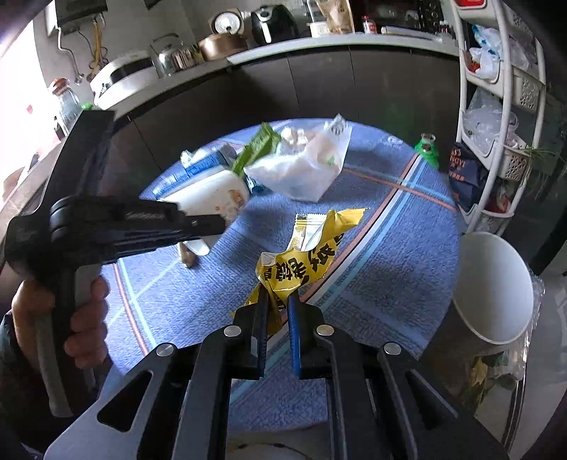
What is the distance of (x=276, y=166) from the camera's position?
0.740ft

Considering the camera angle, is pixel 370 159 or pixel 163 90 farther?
pixel 163 90

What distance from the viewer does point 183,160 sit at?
12.40 inches

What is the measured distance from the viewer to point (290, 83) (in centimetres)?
88.8

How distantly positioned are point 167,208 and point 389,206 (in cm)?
21.2

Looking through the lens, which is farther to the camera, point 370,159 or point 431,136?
point 431,136

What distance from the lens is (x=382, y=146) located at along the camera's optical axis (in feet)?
0.981

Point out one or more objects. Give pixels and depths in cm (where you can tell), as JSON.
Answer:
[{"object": "dark counter", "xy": [284, 71], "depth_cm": 84.4}, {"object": "white bin", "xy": [493, 287]}, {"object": "white shelf rack", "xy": [506, 70]}, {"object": "green bottle", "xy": [427, 149], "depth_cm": 64.6}, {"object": "cup", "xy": [213, 195], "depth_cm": 20.2}, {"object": "yellow snack wrapper", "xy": [305, 262], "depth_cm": 11.6}]

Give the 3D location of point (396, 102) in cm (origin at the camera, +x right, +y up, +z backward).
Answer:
(57.3, 65.7, -78.6)

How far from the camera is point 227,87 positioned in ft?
2.951

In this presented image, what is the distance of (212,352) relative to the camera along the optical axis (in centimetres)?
6.5

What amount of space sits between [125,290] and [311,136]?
0.331 meters

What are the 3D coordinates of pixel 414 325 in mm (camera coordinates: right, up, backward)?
(104, -66, -132)

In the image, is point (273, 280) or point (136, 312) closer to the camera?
point (273, 280)

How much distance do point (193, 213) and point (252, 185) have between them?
10.6 cm

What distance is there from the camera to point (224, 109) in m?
0.916

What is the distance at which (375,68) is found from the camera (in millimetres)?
699

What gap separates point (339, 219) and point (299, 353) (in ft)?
0.254
